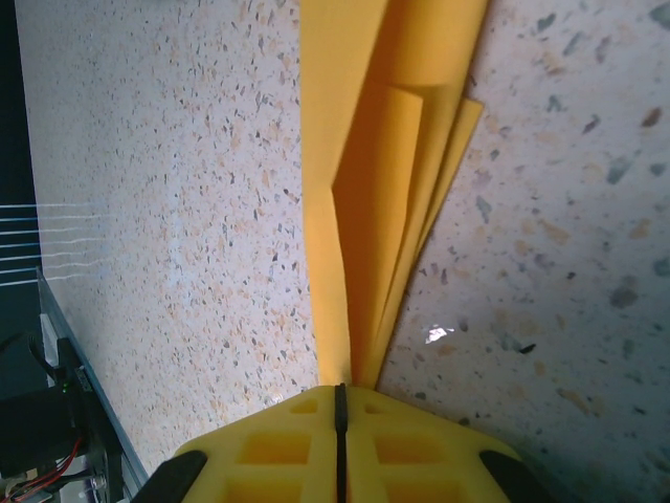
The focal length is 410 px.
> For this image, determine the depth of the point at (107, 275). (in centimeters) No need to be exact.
27 centimeters.
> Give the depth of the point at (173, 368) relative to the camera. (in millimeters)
195 millimeters.
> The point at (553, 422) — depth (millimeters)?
63 millimeters.
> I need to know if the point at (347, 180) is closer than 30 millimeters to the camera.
No.
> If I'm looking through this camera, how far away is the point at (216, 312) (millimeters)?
151 millimeters.
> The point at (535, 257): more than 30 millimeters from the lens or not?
Yes.
